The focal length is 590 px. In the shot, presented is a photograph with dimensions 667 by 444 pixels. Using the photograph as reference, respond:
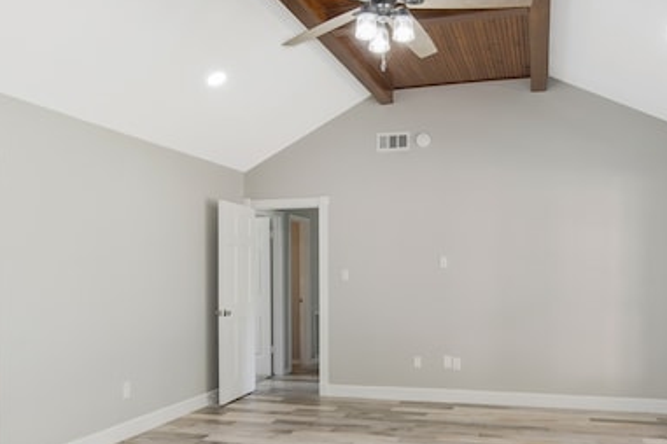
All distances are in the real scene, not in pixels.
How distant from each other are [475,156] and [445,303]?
149 centimetres

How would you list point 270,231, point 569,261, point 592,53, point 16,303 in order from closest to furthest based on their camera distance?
1. point 16,303
2. point 592,53
3. point 569,261
4. point 270,231

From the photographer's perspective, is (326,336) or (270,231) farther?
(270,231)

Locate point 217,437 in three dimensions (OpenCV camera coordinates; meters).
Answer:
(-0.91, 1.71, 4.64)

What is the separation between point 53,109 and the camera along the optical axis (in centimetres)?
423

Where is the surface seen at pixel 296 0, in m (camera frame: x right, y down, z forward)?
(-0.23, -1.42, 4.01)

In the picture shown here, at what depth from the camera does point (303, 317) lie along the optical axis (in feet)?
28.0

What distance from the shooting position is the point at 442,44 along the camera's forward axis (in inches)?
195

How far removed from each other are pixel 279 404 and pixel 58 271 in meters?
2.53

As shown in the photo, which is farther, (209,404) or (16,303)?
(209,404)

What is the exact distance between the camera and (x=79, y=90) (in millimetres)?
4167

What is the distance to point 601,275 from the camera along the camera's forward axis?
17.5 ft

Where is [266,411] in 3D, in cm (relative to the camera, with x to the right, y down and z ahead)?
(-62, 178, 550)

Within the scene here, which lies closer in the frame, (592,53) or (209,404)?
(592,53)

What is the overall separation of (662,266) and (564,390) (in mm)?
1452

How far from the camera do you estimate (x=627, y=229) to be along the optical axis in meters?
5.31

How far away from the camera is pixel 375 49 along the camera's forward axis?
3184 millimetres

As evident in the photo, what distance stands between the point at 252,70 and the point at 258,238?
9.07ft

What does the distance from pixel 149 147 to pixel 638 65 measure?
3937mm

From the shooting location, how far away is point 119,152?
191 inches

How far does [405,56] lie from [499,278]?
7.39 feet

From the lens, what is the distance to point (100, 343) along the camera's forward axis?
15.0 feet

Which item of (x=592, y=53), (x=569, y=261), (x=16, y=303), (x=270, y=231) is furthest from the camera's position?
(x=270, y=231)
